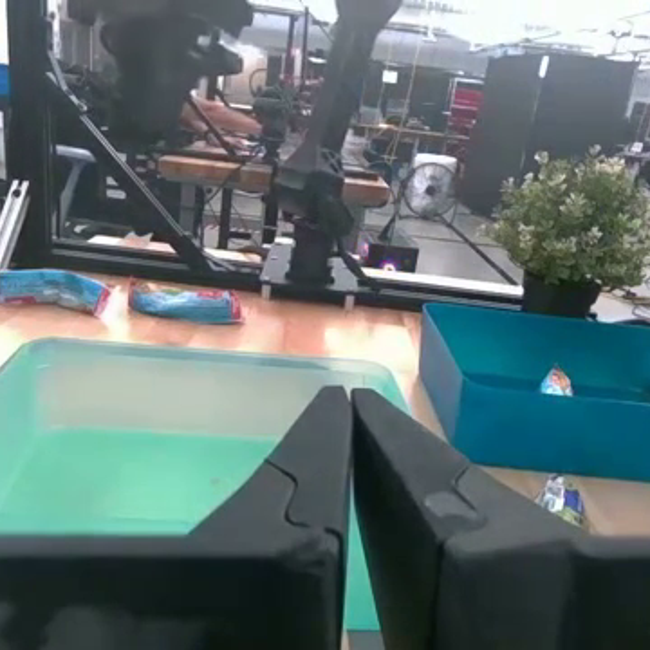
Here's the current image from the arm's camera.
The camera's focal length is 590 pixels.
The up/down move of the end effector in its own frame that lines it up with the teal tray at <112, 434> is 0.169 meters down.
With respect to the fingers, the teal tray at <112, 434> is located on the left.
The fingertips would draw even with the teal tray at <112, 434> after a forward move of 0.276 meters.
